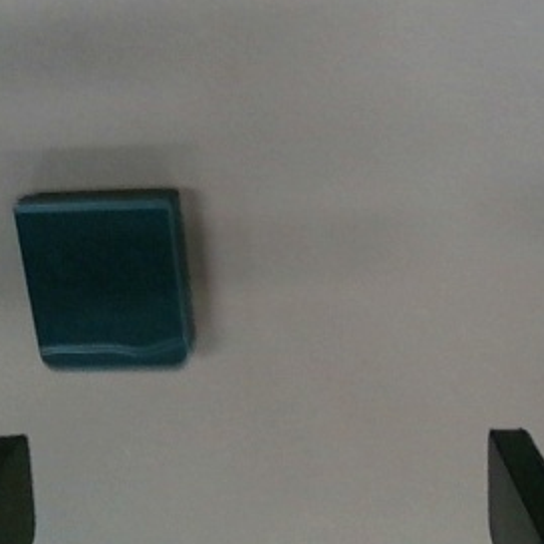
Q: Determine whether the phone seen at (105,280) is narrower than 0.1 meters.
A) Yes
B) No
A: A) Yes
